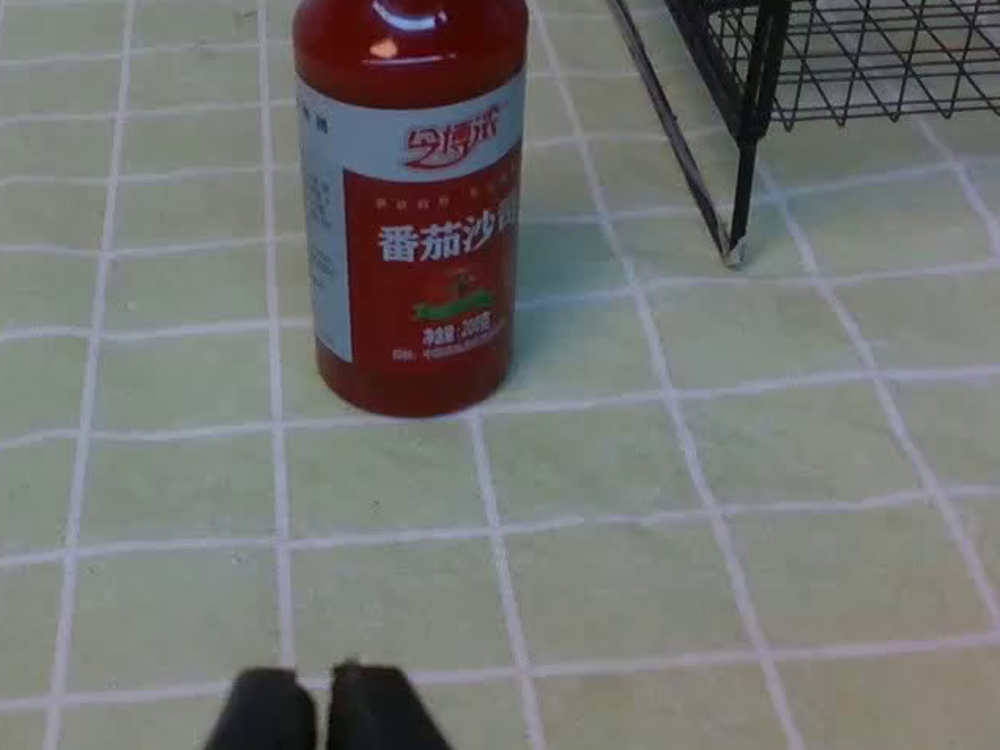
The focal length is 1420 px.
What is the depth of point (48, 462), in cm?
34.7
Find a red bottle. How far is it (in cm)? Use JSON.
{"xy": [411, 16], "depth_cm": 29.2}
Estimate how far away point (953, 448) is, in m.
0.331
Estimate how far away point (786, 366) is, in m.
0.356
